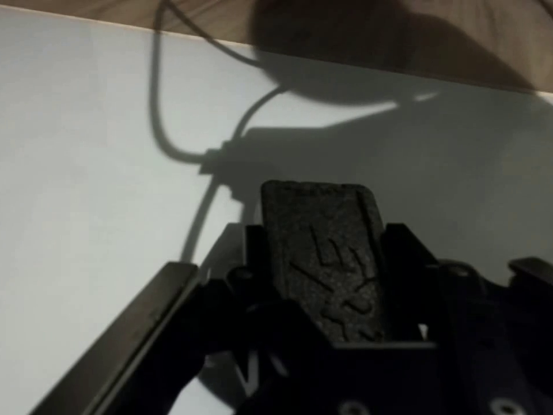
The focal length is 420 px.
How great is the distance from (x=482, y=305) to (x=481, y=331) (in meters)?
0.012

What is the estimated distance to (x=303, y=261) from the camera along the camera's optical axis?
0.500 feet

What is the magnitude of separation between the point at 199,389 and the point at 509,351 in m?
0.136

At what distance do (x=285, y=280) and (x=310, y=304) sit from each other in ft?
0.039

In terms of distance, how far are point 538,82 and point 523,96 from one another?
0.031 m

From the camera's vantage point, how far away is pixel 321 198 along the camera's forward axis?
0.175 metres

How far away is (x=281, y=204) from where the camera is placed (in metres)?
0.170

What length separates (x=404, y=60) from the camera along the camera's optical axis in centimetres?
42.9

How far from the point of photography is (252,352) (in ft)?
0.347

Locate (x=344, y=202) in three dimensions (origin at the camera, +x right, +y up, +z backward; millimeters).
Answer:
(28, 2, -175)

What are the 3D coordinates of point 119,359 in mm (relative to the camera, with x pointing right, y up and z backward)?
(-33, -32, -86)

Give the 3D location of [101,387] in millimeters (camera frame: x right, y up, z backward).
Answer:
(-33, -34, -79)

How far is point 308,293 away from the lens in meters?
0.143

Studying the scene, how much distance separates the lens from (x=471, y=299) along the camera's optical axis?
0.109 meters

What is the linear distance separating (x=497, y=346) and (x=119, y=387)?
0.250 ft

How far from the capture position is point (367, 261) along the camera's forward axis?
0.512 ft

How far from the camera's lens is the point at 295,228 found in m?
0.162
